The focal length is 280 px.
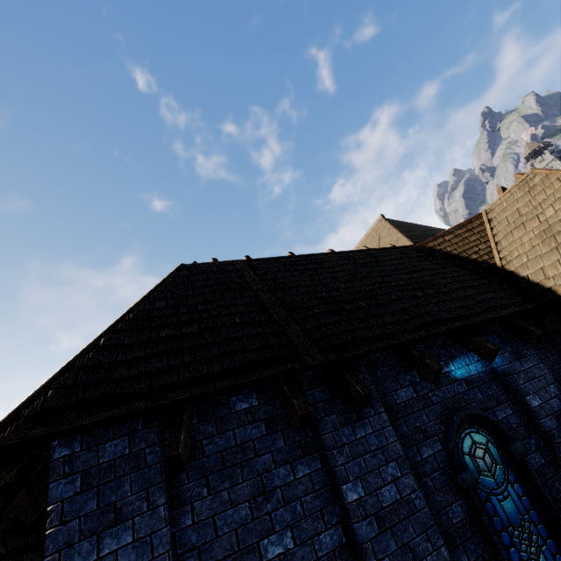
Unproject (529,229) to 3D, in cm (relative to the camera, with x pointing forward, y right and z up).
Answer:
(679, 601, 124)

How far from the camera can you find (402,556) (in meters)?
3.13

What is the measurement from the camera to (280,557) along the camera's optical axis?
3.00 metres

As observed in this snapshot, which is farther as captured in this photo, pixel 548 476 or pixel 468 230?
pixel 468 230

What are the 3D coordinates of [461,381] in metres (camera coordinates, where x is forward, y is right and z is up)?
(4.89, 3.16, -1.77)

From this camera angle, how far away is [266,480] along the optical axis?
3.33 meters

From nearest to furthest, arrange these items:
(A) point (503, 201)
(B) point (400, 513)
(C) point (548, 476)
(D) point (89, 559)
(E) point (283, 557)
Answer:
(D) point (89, 559) → (E) point (283, 557) → (B) point (400, 513) → (C) point (548, 476) → (A) point (503, 201)

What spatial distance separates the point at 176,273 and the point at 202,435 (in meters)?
3.46

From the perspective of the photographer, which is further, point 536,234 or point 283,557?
point 536,234

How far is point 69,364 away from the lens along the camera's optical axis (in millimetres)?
3336

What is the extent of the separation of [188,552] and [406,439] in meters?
3.05

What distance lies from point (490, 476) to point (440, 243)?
642 cm

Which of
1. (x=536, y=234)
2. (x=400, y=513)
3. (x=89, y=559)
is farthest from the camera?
(x=536, y=234)

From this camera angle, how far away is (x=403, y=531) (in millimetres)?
3260

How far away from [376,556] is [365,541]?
162 mm

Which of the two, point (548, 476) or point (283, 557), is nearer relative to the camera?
point (283, 557)

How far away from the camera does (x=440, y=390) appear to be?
15.4 feet

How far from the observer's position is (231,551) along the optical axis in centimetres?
292

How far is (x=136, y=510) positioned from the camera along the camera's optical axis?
8.96 ft

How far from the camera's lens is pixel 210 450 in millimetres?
3340

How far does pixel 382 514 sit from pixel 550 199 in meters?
7.62

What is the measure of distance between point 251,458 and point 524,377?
200 inches

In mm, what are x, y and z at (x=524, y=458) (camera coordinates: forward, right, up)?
(4312, 3753, -2729)
